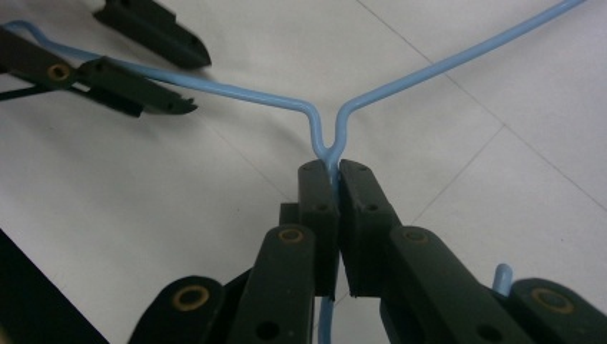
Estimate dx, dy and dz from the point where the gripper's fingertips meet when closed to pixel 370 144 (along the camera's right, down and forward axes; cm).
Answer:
(2.2, -1.9, 3.1)

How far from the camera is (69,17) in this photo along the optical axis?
0.156 metres

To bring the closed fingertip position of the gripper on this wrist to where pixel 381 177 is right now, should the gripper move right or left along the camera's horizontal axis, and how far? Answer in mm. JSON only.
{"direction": "right", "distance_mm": 27}

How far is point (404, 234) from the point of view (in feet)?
0.229

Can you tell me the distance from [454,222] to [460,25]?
9.1 centimetres

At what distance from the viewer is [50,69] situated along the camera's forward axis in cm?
9.8

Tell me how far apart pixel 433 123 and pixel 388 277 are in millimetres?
94

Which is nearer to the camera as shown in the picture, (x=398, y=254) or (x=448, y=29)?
(x=398, y=254)

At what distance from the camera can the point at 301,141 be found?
14.6 cm

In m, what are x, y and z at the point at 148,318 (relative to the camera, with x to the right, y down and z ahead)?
(-0.025, 0.024, 0.050)

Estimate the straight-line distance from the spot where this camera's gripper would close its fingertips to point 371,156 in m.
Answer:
0.041

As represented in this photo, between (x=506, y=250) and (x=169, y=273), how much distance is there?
155 mm

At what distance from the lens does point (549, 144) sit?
0.139m

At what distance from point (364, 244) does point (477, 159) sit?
0.318ft

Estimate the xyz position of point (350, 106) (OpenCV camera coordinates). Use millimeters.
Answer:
(21, -29, 142)

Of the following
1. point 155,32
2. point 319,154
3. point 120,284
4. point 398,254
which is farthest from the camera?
point 120,284

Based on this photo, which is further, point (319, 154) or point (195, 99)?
point (195, 99)

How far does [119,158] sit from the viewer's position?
0.495ft

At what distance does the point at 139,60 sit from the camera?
15.2cm

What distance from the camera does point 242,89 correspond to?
0.147 m

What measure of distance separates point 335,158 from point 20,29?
0.177 meters

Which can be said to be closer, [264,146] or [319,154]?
[319,154]

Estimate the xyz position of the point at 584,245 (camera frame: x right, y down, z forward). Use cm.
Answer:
(12.4, 3.3, 13.6)

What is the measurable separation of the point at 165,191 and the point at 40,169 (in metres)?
0.065

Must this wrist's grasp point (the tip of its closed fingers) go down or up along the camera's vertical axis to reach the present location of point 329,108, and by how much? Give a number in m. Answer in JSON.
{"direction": "up", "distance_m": 0.036}

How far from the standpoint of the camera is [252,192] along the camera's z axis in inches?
5.75

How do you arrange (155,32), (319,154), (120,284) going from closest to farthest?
(319,154) < (155,32) < (120,284)
